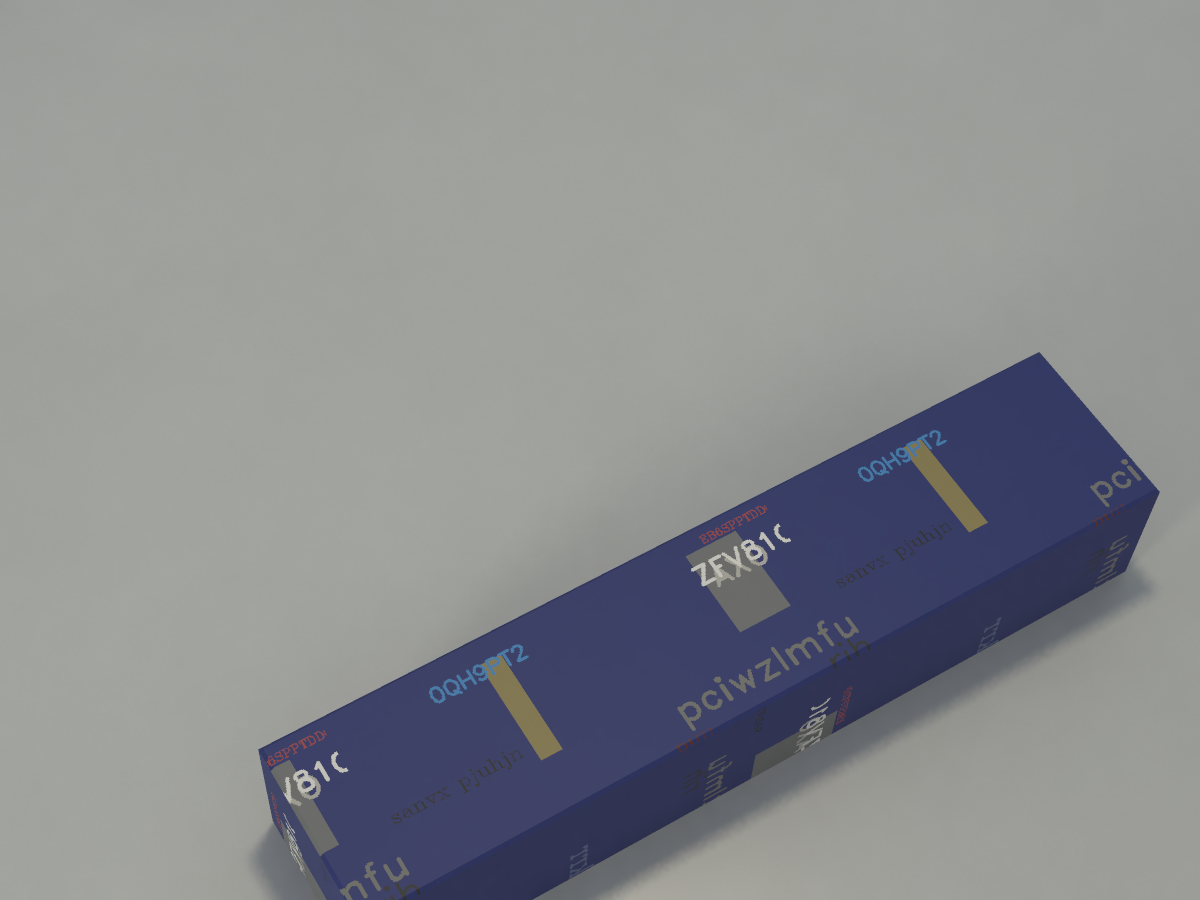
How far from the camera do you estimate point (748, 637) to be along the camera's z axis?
1.558ft

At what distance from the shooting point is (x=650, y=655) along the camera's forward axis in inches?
18.57

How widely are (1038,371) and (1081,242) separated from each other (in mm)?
78

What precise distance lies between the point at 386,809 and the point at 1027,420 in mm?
164

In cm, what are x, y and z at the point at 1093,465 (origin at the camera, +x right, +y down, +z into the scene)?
(10.6, 0.3, 50.1)

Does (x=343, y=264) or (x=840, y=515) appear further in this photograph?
(x=343, y=264)

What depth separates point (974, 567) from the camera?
1.594ft

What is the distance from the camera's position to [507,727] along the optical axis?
0.462m

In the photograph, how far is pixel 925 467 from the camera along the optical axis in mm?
499

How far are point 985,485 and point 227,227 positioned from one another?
0.658ft

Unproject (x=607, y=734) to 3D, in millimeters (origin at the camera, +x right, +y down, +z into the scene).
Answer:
(1, 56, 462)

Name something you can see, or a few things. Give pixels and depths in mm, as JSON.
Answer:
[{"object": "box", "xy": [712, 653], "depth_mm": 472}]

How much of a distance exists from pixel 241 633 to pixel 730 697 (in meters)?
0.114

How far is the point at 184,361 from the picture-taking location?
55.1 cm

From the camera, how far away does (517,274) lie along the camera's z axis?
56.9 centimetres

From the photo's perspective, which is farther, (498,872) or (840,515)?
(840,515)

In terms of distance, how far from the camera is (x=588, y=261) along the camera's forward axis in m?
0.572

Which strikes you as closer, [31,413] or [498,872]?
[498,872]
